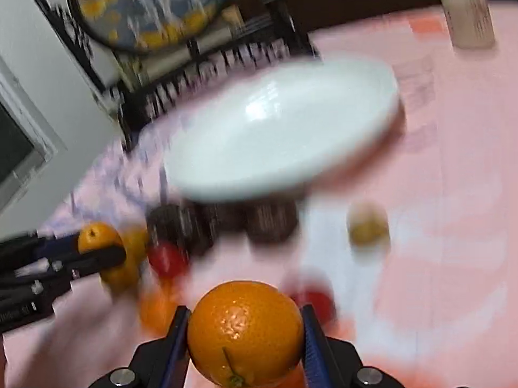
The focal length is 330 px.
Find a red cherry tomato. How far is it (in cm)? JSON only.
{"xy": [167, 260], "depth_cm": 25.2}
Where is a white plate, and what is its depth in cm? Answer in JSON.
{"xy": [280, 129], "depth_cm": 35.6}
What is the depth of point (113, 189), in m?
0.489
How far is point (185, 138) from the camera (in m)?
0.384
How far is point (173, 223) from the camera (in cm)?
29.1
